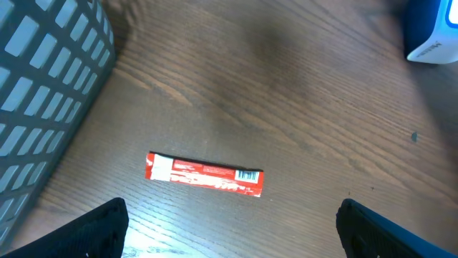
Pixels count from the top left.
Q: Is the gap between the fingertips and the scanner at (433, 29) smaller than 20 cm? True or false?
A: false
